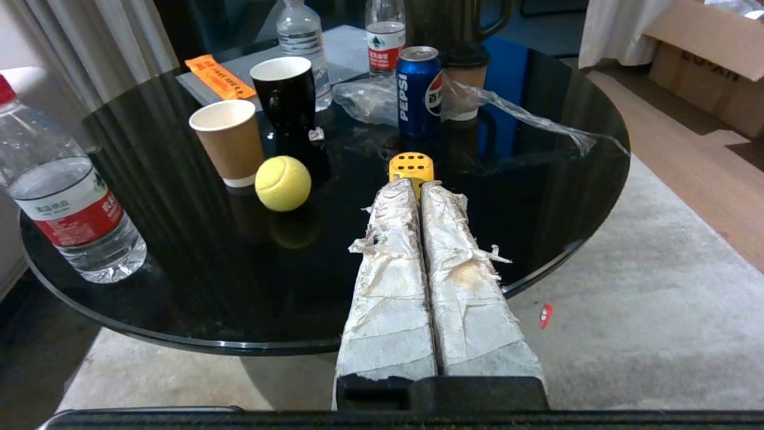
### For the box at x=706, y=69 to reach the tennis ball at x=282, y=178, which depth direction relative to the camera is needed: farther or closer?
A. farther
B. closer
B. closer

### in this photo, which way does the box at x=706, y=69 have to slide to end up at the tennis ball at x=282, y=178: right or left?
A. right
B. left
B. left

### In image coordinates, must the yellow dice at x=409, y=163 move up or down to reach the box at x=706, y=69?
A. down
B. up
B. up

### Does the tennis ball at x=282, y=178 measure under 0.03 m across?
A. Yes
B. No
B. No

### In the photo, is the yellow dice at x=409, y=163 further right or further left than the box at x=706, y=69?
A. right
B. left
B. left

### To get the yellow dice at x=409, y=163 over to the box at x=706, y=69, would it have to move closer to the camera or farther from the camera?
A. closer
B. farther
B. farther

